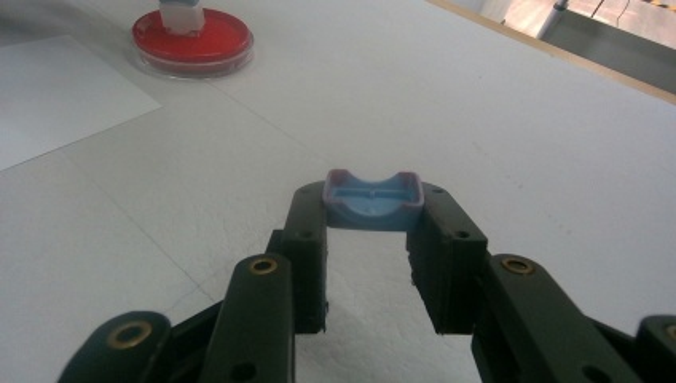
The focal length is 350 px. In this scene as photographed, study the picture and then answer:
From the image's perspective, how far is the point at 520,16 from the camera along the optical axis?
7.494 ft

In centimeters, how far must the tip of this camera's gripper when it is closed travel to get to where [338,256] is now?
4.7

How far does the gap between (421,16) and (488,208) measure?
10.21 inches

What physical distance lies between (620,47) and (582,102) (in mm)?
1417

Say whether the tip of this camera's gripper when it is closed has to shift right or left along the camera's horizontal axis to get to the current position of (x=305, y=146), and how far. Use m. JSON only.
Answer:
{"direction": "left", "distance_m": 0.027}

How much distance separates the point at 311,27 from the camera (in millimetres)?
302

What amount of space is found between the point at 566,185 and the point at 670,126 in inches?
6.39

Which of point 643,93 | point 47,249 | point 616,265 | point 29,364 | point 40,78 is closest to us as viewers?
point 29,364

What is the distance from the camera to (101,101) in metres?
0.195

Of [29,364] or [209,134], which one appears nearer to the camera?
[29,364]

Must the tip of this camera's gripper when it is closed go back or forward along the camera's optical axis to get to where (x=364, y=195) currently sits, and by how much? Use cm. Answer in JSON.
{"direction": "back", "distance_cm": 2.9}

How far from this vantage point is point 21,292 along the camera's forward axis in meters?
0.122

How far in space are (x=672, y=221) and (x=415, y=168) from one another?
6.28 inches

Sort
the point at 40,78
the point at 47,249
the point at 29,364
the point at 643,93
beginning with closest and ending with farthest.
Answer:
the point at 29,364 → the point at 47,249 → the point at 40,78 → the point at 643,93

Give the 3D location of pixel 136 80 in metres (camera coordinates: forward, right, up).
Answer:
(0.213, -0.124, 0.068)

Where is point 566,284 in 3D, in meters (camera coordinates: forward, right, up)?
(0.163, 0.109, -0.044)

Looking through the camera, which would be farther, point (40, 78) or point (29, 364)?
point (40, 78)

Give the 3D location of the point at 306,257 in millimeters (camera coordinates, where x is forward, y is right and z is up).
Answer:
(64, -6, -12)

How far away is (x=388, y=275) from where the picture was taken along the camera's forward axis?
151 millimetres

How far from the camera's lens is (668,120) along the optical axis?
11.57 inches

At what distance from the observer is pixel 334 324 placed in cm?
13.2

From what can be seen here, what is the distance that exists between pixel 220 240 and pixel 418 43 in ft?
0.852

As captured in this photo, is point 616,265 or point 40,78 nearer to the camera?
point 616,265

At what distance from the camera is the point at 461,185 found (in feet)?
0.647

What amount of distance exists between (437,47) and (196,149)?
0.242 metres

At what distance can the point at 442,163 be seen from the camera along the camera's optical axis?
20.7 cm

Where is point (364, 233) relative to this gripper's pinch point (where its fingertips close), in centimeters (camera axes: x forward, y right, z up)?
(5.1, 0.4, -1.4)
